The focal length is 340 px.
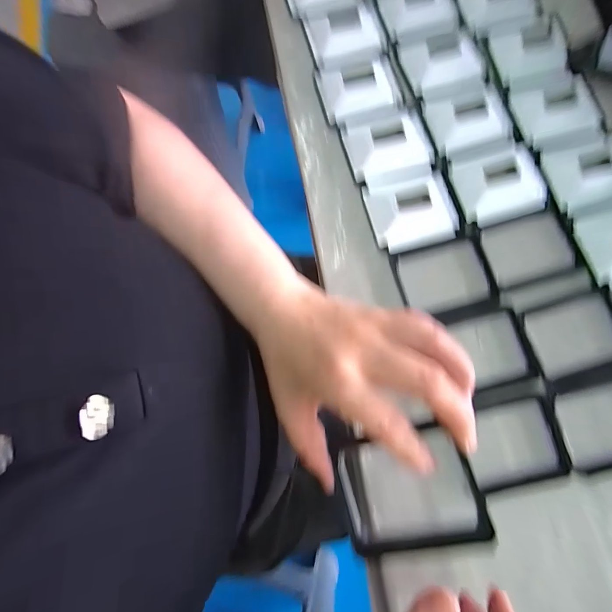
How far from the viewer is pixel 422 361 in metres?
0.175

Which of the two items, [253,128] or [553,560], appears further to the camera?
[253,128]

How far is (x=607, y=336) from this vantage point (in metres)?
0.279

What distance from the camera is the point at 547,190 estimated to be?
0.311m

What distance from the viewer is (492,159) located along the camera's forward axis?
308mm

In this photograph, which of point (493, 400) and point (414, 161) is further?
point (414, 161)

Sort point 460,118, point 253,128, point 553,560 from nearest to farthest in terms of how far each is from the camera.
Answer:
1. point 553,560
2. point 460,118
3. point 253,128

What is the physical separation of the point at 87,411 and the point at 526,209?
1.167 feet

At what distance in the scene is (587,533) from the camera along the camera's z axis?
261 millimetres

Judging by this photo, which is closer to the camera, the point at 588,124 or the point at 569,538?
the point at 569,538

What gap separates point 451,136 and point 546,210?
0.109 metres

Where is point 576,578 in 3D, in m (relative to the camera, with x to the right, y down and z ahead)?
(0.203, 0.203, 0.254)

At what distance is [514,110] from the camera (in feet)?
1.084

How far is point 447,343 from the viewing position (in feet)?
0.583

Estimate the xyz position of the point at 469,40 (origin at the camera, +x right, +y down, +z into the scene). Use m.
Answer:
(0.165, -0.267, 0.341)

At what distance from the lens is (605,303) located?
0.939 ft

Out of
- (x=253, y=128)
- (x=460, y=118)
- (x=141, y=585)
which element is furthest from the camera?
(x=253, y=128)

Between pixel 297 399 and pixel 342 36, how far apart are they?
1.167 ft

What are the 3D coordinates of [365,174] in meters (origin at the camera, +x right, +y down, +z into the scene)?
(0.054, -0.120, 0.311)

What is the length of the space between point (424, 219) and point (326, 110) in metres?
0.144

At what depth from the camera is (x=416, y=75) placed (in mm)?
334

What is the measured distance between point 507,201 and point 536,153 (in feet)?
0.212

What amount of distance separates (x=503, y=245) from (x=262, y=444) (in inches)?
11.80
